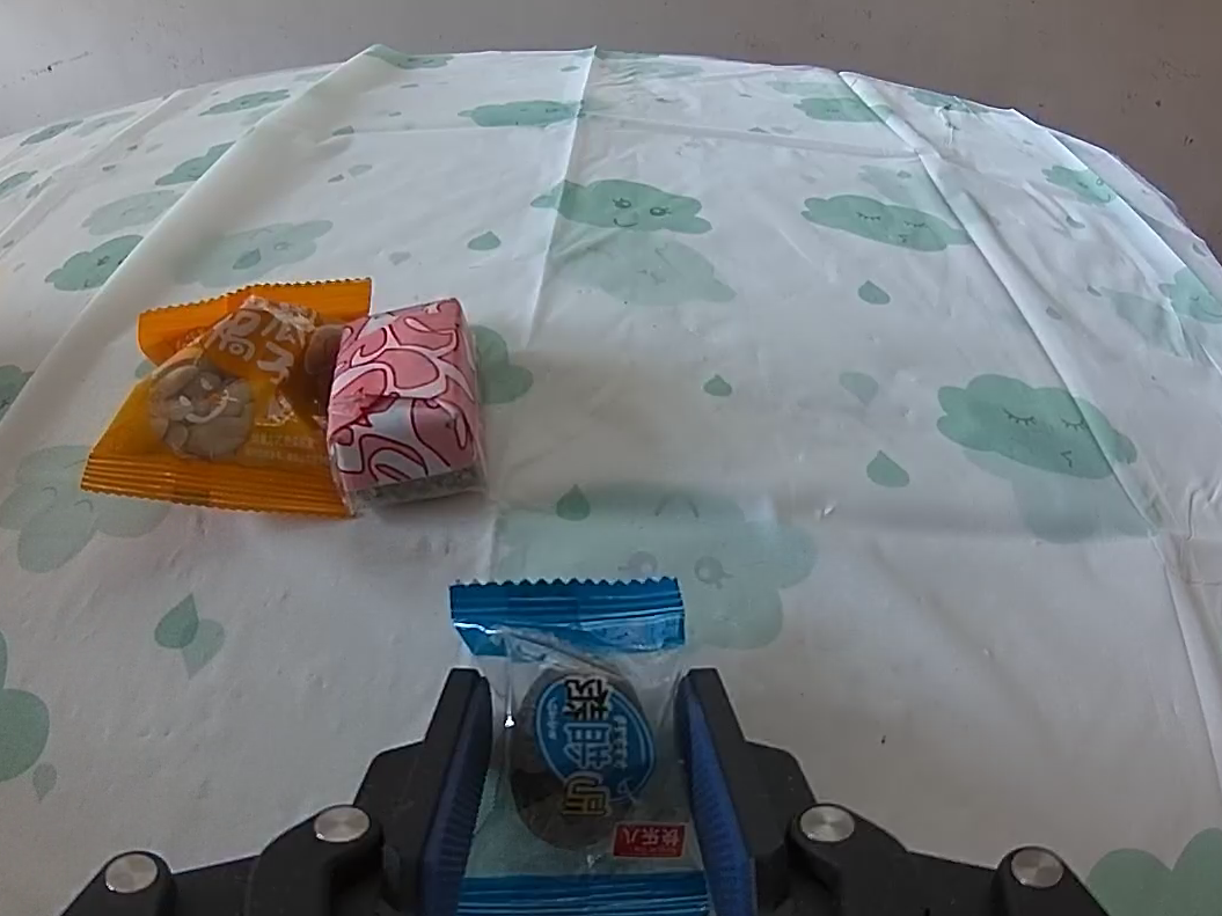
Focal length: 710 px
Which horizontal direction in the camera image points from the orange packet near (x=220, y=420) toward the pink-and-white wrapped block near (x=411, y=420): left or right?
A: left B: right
B: right
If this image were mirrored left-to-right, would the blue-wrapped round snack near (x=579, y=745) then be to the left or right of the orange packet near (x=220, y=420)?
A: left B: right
A: left
